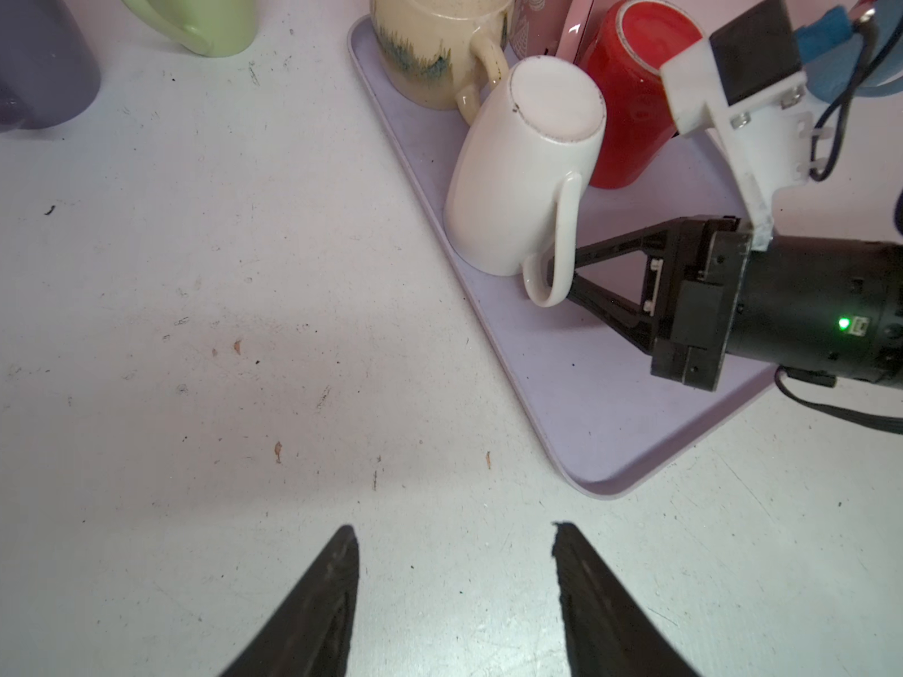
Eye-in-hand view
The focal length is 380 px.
Q1. How far away from the fingertips is the green mug at (214, 26)?
A1. 13.5 inches.

Q2. am i left of the purple mug at (19, 45)
True or false?
A2. False.

Q3. In this image, how far are the gripper's fingertips from the tray at (613, 419)?
A3. 7.5 inches.

Q4. whats the distance to the cream mug at (530, 149) from the gripper fingers
A4. 6.7 inches.

